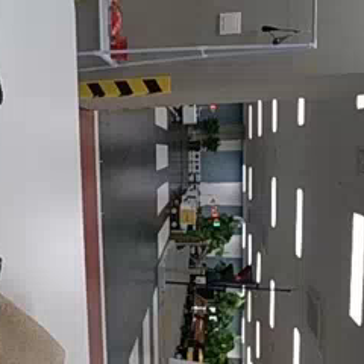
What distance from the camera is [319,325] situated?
530.1 cm

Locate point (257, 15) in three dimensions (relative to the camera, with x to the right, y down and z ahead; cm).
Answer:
(42.8, -96.9, 199.3)

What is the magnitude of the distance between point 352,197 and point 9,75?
4.481m

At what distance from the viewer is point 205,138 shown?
11.915 m

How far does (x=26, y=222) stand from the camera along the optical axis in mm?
392

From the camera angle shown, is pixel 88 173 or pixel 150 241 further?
pixel 150 241

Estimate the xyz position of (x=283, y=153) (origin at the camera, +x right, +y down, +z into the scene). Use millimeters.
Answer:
(2209, -629, 7797)

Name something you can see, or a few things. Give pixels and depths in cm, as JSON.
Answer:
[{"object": "dark floor", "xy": [129, 178], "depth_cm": 440.5}]

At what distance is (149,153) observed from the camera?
19.445 feet

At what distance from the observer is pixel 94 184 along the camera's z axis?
3.005 m

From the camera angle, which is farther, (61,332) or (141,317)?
(141,317)

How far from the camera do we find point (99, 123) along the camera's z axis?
3162 mm

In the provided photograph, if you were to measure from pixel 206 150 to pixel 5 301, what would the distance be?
11769 millimetres

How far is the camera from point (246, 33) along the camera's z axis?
2014 mm

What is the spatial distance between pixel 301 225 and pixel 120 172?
3814mm

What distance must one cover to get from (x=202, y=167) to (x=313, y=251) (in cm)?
663.2

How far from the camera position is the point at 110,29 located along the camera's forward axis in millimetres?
1824

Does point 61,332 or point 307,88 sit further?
point 307,88
